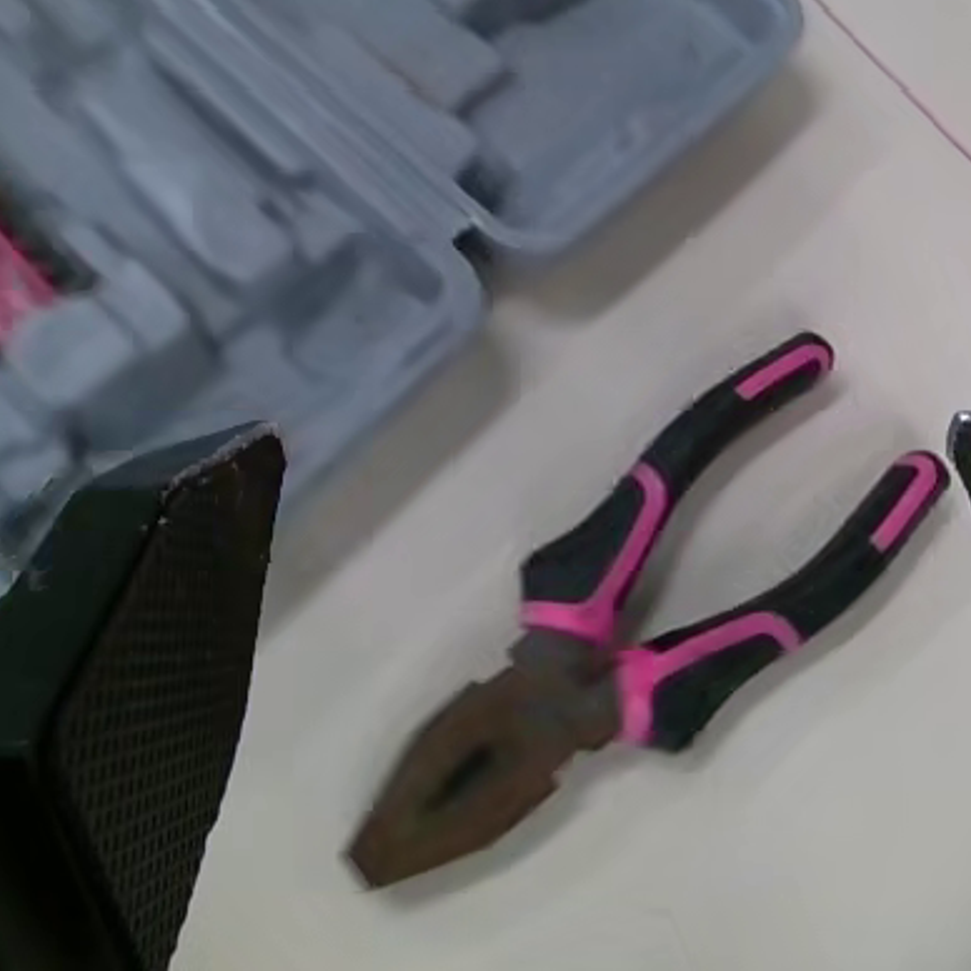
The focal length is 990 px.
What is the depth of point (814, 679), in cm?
22.0
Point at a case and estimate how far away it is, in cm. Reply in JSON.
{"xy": [223, 58], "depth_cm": 23.5}
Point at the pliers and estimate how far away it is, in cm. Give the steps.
Pixel: (574, 694)
Edge pixels: (537, 550), (705, 726)
Size in the image = √((705 − 537)² + (726 − 550)²) = 243 px
Physical size ≈ 5.0 cm
Depth = focal length × physical size ÷ size in the image = 990 × 5.0 ÷ 243 = 20.4 cm
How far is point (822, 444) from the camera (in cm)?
24.6
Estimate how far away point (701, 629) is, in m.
0.207
